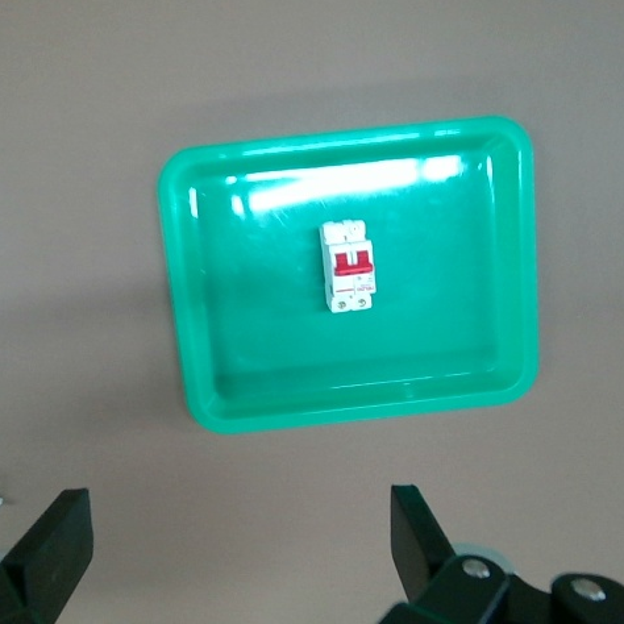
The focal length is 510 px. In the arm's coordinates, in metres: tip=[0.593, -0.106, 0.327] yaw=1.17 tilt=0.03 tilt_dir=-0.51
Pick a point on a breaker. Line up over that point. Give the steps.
Breaker: pixel (350, 265)
Going straight down, the gripper lands at: (260, 322)
Error right in the picture ≈ 0.075 m
Error up in the picture ≈ 0.058 m
Picture right, in the arm's axes = (cos(yaw), sin(yaw)) = (cos(1.17), sin(1.17)) = (0.390, 0.921)
Picture up, in the arm's axes = (-sin(yaw), cos(yaw)) = (-0.921, 0.390)
Move = error right * picture right + error up * picture up = 0.075 * (0.390, 0.921) + 0.058 * (-0.921, 0.390) = (-0.024, 0.092) m
Goal = tip + move = (0.593, -0.106) + (-0.024, 0.092) = (0.569, -0.014) m
Distance to move = sqrt((-0.024)^2 + 0.092^2) = 0.095 m
Already lined up (within 0.02 m)? 0.095 >= 0.02, so no
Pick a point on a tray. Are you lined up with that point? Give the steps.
Tray: pixel (244, 321)
Going straight down, the gripper lands at: (260, 322)
Error right in the picture ≈ -0.017 m
Error up in the picture ≈ 0.001 m
Picture right, in the arm's axes = (cos(yaw), sin(yaw)) = (cos(1.17), sin(1.17)) = (0.390, 0.921)
Picture up, in the arm's axes = (-sin(yaw), cos(yaw)) = (-0.921, 0.390)
Move = error right * picture right + error up * picture up = -0.017 * (0.390, 0.921) + 0.001 * (-0.921, 0.390) = (-0.008, -0.015) m
Goal = tip + move = (0.593, -0.106) + (-0.008, -0.015) = (0.585, -0.121) m
Distance to move = sqrt((-0.008)^2 + (-0.015)^2) = 0.017 m
Lined up (within 0.02 m)? 0.017 < 0.02, so yes
